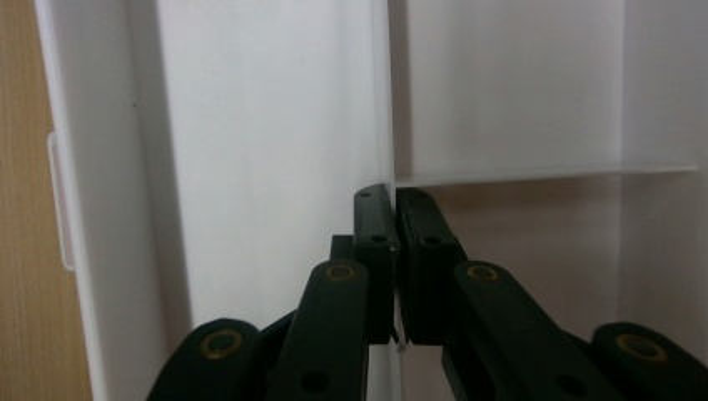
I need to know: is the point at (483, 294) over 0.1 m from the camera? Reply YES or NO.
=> NO
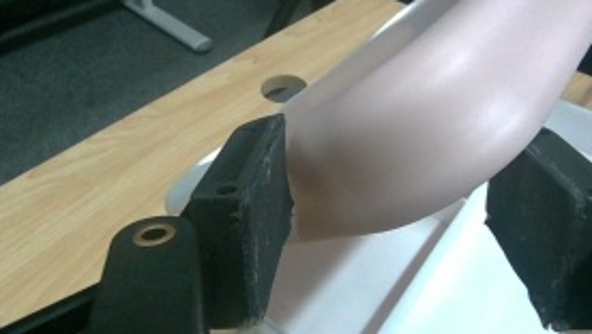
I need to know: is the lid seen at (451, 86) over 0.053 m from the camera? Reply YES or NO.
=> YES
